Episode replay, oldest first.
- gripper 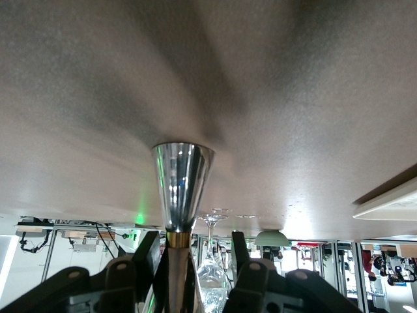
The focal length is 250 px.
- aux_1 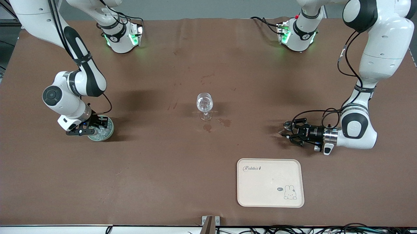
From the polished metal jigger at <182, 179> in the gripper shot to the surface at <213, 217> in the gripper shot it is 40 centimetres.
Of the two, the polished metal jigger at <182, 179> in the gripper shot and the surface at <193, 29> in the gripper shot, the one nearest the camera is the surface at <193, 29> in the gripper shot.
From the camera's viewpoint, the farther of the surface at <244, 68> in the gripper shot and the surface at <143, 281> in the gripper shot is the surface at <143, 281> in the gripper shot.
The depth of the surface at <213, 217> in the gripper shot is 53 centimetres.
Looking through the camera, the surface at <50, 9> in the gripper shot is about 6 centimetres away.
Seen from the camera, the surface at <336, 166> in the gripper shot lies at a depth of 17 centimetres.
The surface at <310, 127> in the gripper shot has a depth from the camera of 12 centimetres.
